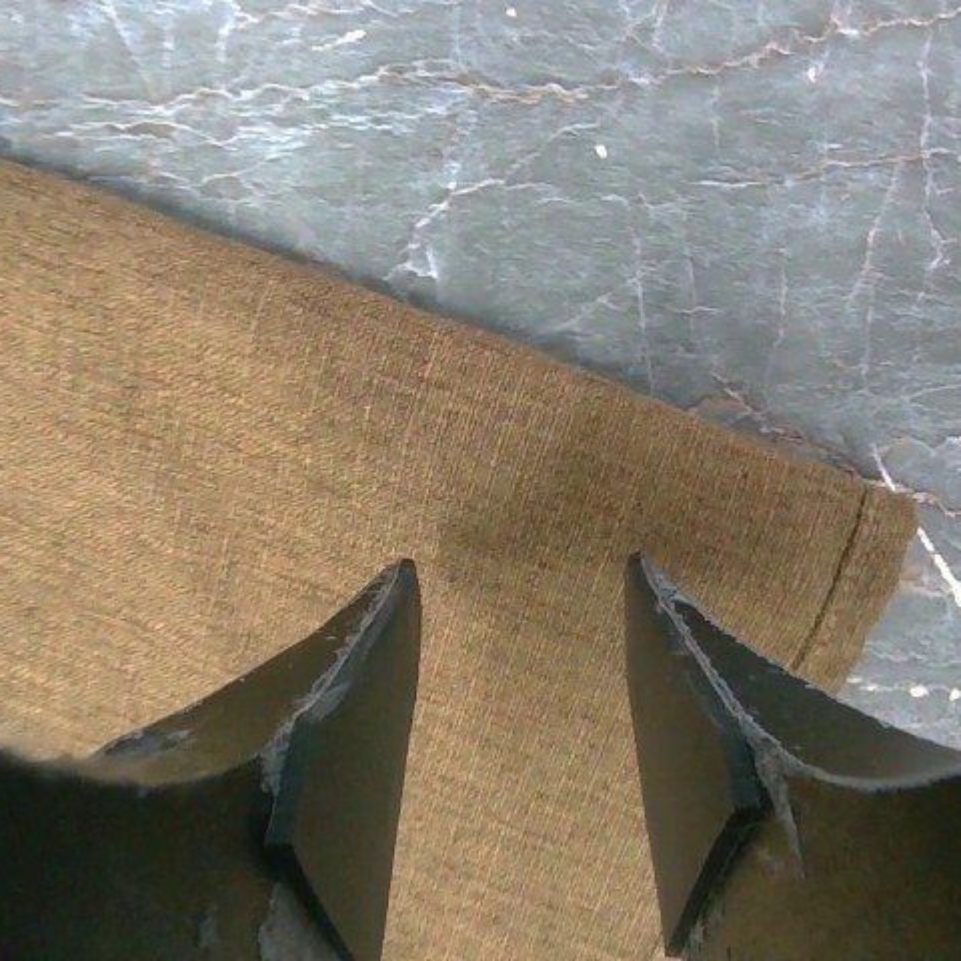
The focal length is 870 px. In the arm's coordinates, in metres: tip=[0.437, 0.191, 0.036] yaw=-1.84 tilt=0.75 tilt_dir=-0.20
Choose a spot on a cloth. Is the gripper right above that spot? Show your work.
Cloth: pixel (77, 439)
Spot straight below the gripper: (529, 552)
Error right in the picture ~ -0.092 m
Error up in the picture ~ 0.021 m
Picture right, in the arm's axes = (cos(yaw), sin(yaw)) = (cos(-1.84), sin(-1.84)) = (-0.266, -0.964)
Picture up, in the arm's axes = (-sin(yaw), cos(yaw)) = (0.964, -0.266)
Move = error right * picture right + error up * picture up = -0.092 * (-0.266, -0.964) + 0.021 * (0.964, -0.266) = (0.045, 0.083) m
New position = tip + move = (0.437, 0.191) + (0.045, 0.083) = (0.482, 0.274) m
Distance to move = sqrt(0.045**2 + 0.083**2) = 0.094 m
Lined up (within 0.02 m)? 0.094 >= 0.02, so no
